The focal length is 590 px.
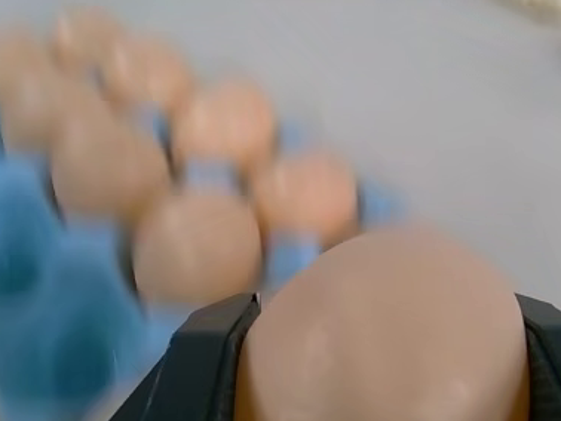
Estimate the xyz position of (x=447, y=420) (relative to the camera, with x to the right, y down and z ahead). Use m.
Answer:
(0.019, 0.024, 0.064)

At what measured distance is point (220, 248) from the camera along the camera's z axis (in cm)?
18.1

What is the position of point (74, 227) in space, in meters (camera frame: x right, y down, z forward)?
(-0.065, 0.006, 0.191)

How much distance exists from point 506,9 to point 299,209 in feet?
0.990

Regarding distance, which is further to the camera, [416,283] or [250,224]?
[250,224]

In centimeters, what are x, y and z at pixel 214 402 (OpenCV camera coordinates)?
(-0.7, 2.1, 6.4)

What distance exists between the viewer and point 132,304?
7.12 inches

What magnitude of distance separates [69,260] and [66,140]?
0.169 ft

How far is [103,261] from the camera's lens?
185 mm

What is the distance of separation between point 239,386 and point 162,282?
0.106m

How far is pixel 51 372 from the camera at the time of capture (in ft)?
0.572

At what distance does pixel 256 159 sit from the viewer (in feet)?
0.761

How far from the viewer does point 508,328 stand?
0.241ft

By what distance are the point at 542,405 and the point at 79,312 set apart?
0.150 m

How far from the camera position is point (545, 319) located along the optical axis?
0.076 metres

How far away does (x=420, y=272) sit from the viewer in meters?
0.080

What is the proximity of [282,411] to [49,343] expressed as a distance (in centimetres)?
13.1

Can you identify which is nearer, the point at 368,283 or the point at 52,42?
the point at 368,283

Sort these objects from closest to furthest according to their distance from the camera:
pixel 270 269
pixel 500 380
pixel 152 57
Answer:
pixel 500 380, pixel 270 269, pixel 152 57

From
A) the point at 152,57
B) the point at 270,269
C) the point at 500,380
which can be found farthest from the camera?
the point at 152,57

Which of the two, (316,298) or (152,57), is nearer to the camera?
(316,298)

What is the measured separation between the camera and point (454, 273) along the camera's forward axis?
0.080 meters

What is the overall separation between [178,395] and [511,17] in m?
0.411
